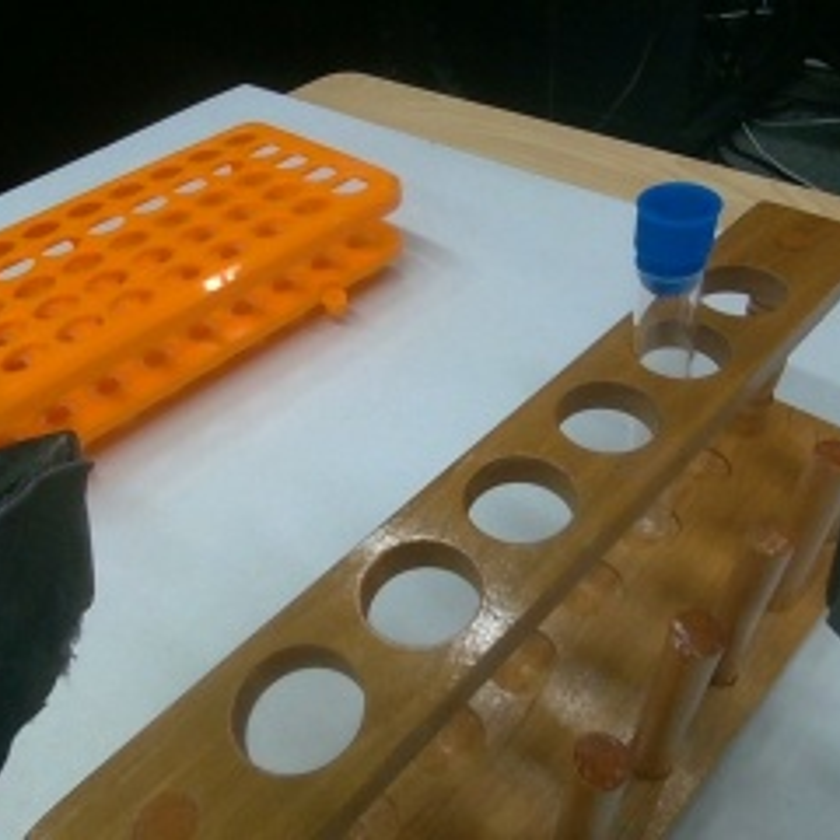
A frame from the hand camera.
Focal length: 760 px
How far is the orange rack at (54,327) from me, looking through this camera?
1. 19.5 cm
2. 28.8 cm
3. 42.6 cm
2.
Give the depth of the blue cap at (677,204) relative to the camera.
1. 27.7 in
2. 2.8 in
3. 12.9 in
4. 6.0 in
4.
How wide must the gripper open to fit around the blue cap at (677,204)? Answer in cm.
1.4 cm
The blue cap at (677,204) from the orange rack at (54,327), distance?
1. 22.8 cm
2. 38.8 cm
1.
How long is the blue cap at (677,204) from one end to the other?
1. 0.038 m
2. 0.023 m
2.
